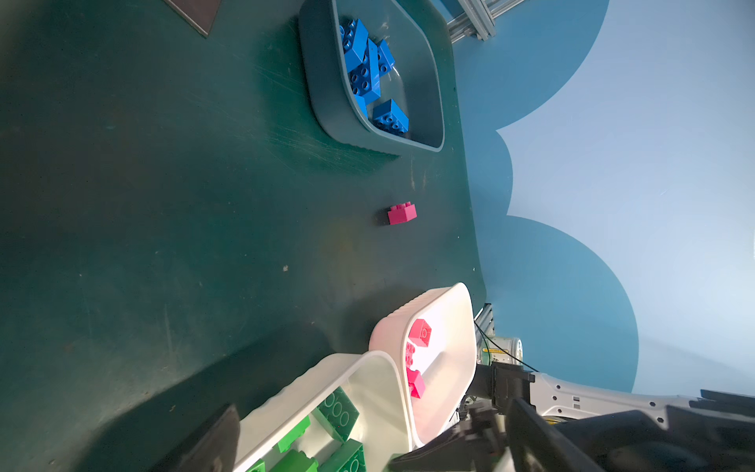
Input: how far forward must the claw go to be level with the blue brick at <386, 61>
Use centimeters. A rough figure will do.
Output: Something like 37 centimeters.
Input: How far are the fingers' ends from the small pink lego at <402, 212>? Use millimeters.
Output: 313 millimeters in a straight line.
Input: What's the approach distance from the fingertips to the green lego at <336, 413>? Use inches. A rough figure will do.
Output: Roughly 4 inches ahead of the tips.
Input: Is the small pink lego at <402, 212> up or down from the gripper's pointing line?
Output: The gripper should go down.
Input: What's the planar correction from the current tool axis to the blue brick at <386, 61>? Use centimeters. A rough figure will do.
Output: It's 2 centimeters right and 14 centimeters up.
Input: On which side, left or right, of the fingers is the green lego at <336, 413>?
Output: Should be left.
